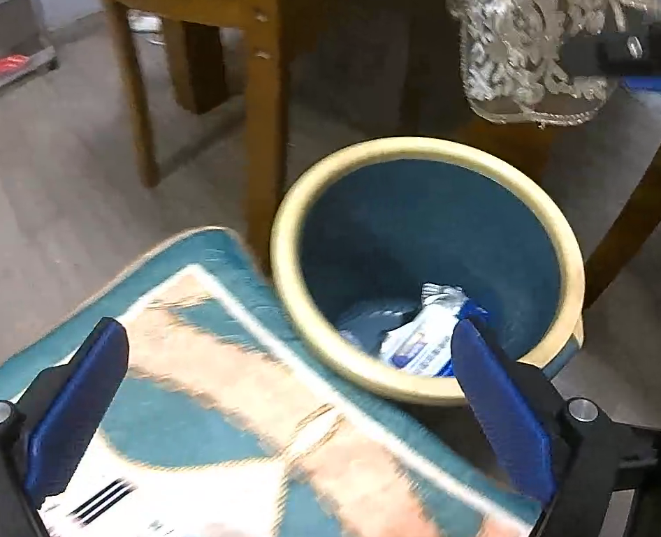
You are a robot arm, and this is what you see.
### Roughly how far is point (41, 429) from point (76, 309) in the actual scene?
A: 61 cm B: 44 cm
A: 61 cm

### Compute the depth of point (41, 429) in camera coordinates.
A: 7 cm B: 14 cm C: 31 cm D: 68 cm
A: 7 cm

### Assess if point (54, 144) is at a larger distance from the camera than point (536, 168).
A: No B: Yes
B: Yes

